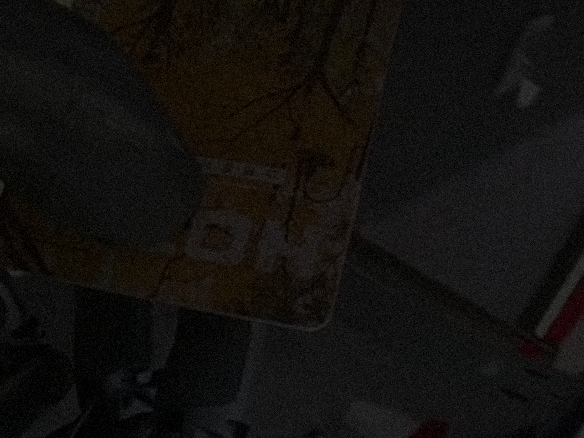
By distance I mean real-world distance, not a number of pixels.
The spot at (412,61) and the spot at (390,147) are 0.31 m apart.
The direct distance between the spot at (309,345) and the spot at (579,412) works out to 0.47 m.
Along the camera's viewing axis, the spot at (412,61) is 2.70 m out.
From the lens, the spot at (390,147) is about 2.87 m away.
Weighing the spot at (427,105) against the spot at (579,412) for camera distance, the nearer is the spot at (579,412).
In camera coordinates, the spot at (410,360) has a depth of 1.42 m.
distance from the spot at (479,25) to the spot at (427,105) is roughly 0.33 m
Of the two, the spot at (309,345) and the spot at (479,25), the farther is the spot at (479,25).
